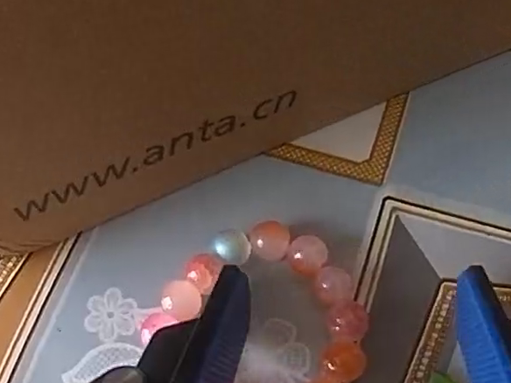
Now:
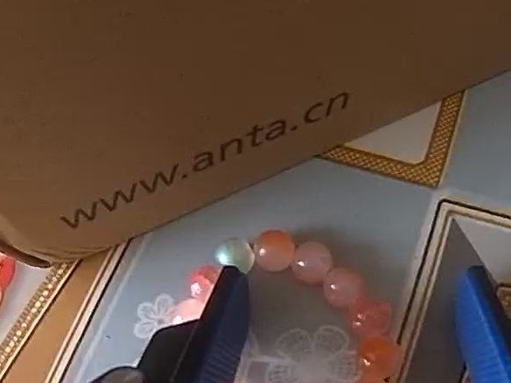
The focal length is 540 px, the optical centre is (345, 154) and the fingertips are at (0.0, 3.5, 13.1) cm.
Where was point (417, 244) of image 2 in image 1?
[362, 240]
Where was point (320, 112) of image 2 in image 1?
[268, 109]
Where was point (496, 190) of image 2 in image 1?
[440, 188]
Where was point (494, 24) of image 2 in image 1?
[441, 29]
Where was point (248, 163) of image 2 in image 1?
[197, 158]
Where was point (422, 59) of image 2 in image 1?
[369, 60]
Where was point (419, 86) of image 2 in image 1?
[366, 86]
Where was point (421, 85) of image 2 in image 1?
[368, 85]
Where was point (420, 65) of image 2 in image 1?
[370, 65]
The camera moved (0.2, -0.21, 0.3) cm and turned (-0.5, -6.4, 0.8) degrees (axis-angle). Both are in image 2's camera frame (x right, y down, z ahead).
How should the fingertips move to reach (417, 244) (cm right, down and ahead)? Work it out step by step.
Same point in image 1: (362, 240)
Lens distortion: small
Without the rotation = (362, 240) rotated by (0.5, 6.4, -0.8) degrees = (424, 235)
Disparity in y = 235 − 244 = -9 px, too small to triangulate
Depth ≈ 13.9 cm
Right of the camera = (x − centre x) × depth ÷ focal length = (417 − 345) × 13.9 ÷ 540 = 1.9 cm
Down from the camera = (y − centre y) × depth ÷ focal length = (244 − 154) × 13.9 ÷ 540 = 2.3 cm
From the fingertips = (right, down, depth) − fingertips = (1.9, 2.3, 13.9) − (0.0, 3.5, 13.1) = (1.9, -1.2, 0.8) cm
Between the fingers? maybe
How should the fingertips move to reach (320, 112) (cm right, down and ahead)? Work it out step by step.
Same point in image 1: (268, 109)
Lens distortion: small
Without the rotation = (268, 109) rotated by (0.5, 6.4, -0.8) degrees = (328, 105)
Disparity in x = 328 − 320 = 8 px, too small to triangulate
Depth ≈ 13.6 cm
Right of the camera = (x − centre x) × depth ÷ focal length = (320 − 345) × 13.6 ÷ 540 = -0.6 cm
Down from the camera = (y − centre y) × depth ÷ focal length = (112 − 154) × 13.6 ÷ 540 = -1.1 cm
From the fingertips = (right, down, depth) − fingertips = (-0.6, -1.1, 13.6) − (0.0, 3.5, 13.1) = (-0.6, -4.6, 0.5) cm
Between the fingers? no
